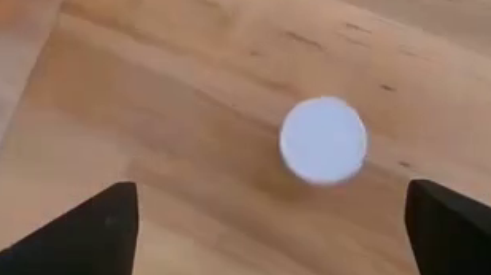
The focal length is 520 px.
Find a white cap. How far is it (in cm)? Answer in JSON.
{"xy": [323, 135], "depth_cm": 16.1}
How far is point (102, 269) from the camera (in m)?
0.084
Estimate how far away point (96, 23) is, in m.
0.232
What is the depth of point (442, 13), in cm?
21.3
